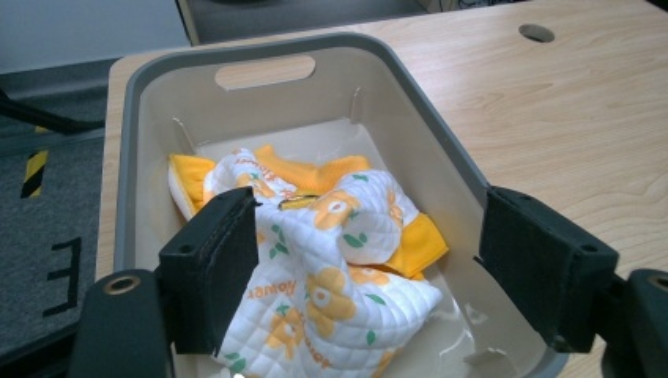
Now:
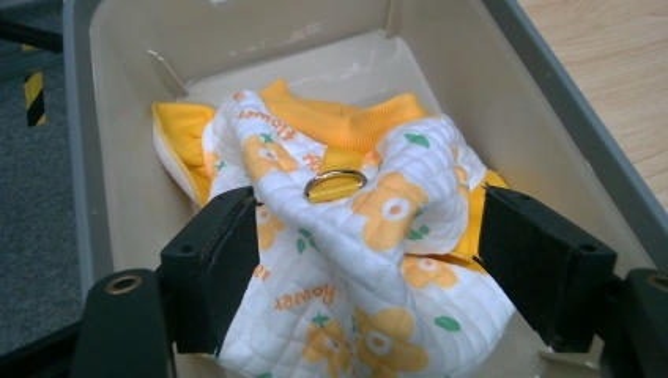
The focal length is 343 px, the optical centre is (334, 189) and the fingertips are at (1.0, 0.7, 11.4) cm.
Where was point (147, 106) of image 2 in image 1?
[166, 155]
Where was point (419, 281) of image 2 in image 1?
[360, 279]
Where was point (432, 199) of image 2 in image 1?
[364, 207]
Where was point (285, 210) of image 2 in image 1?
[264, 215]
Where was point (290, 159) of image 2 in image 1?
[270, 191]
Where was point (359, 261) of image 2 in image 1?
[310, 237]
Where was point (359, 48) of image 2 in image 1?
[330, 129]
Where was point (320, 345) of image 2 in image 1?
[281, 333]
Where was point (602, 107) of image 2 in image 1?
[512, 179]
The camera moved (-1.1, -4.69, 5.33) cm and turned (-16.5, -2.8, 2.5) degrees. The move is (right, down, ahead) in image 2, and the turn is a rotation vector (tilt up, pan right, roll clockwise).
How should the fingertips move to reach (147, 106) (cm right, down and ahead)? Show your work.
Same point in image 1: (166, 155)
Lens distortion: small
Corrected for the turn = (166, 155) rotated by (16.5, 2.8, -2.5) degrees = (172, 59)
Parallax in y = 59 − 106 = -47 px
Pixels from centre = 59 − 189 = -130 px
Depth = (focal length × move down − pixels from centre × move ahead) / parallax = (343 × (-4.69) − (-130) × 5.33) / (-47) = (-1608.67 − (-692.9)) / (-47) = -915.77 / (-47) = 19.5 cm
Right of the camera = (x − centre x) × depth / focal length = (147 − 334) × 19.5 / 343 = -10.6 cm
Down from the camera = (y − centre y) × depth / focal length = (106 − 189) × 19.5 / 343 = -4.7 cm
From the fingertips = (right, down, depth) − fingertips = (-10.6, -4.7, 19.5) − (1.0, 0.7, 11.4) = (-11.6, -5.4, 8.1) cm
Is that point where the fingertips would close? no
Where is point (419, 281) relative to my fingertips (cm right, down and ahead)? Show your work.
Same point in image 1: (360, 279)
Lens distortion: small
Corrected for the turn = (360, 279) rotated by (16.5, 2.8, -2.5) degrees = (378, 177)
Parallax in y = 177 − 281 = -104 px
Pixels from centre = 177 − 189 = -12 px
Depth = (focal length × move down − pixels from centre × move ahead) / parallax = (343 × (-4.69) − (-12) × 5.33) / (-104) = (-1608.67 − (-63.96)) / (-104) = -1544.71 / (-104) = 14.9 cm
Right of the camera = (x − centre x) × depth / focal length = (419 − 334) × 14.9 / 343 = 3.7 cm
Down from the camera = (y − centre y) × depth / focal length = (281 − 189) × 14.9 / 343 = 4.0 cm
From the fingertips = (right, down, depth) − fingertips = (3.7, 4.0, 14.9) − (1.0, 0.7, 11.4) = (2.7, 3.3, 3.5) cm
Is that point where the fingertips would close? no
